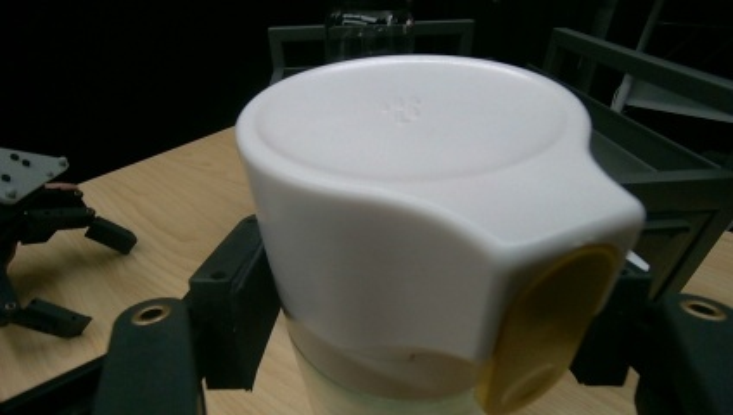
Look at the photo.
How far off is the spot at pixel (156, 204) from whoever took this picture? 39.2 cm
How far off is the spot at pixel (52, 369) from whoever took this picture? 24.5 cm
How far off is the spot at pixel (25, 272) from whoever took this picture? 31.2 cm
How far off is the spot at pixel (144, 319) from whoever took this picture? 6.4 cm
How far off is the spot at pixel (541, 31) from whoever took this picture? 181.8 cm
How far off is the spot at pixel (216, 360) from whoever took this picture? 7.0 cm
